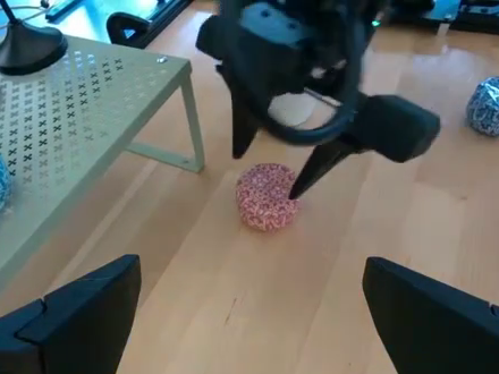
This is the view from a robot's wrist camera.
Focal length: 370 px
If the camera pans left, does the stand at (33, 47) leave the frame later or earlier than whatever is at the centre right now?
Later
Should the camera swing right or left to bring the stand at (33, 47) toward the centre of the view?
Left
